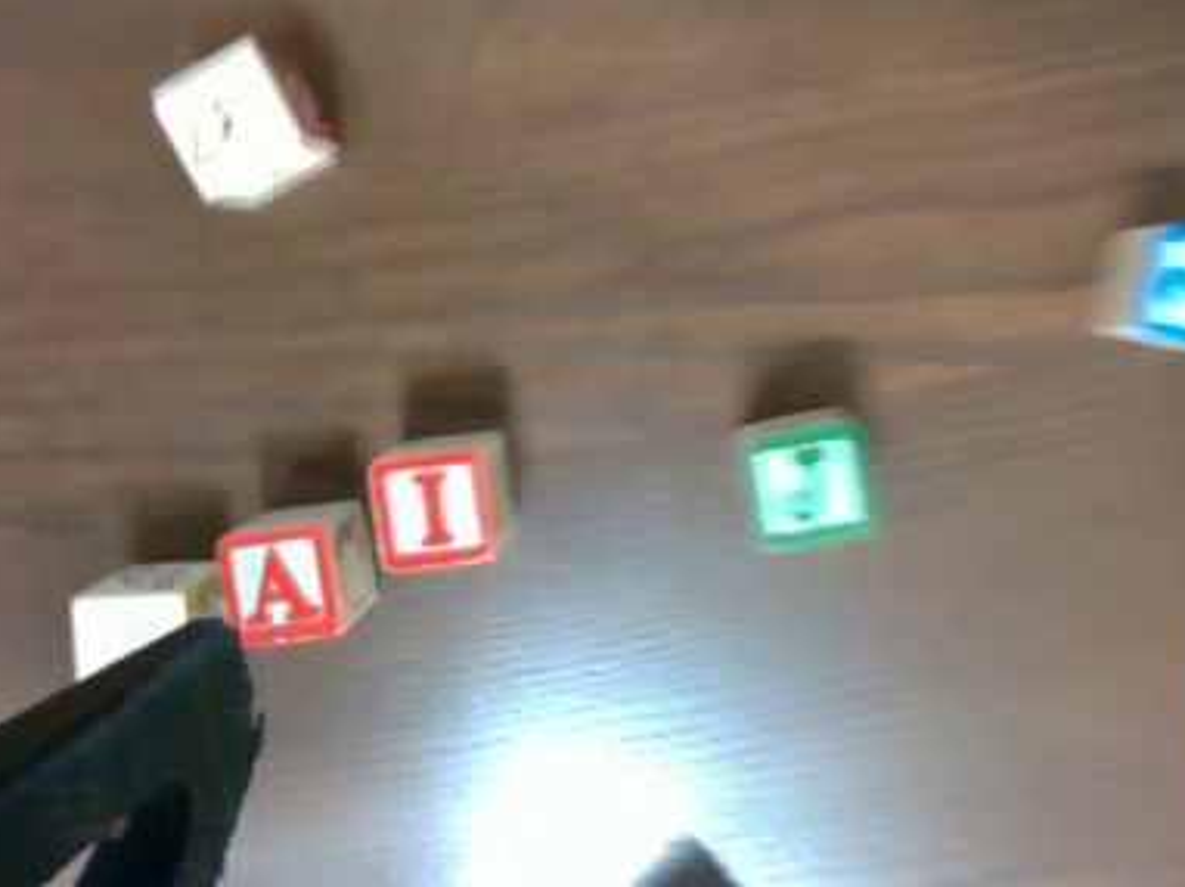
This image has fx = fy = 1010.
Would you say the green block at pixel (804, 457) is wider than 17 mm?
yes
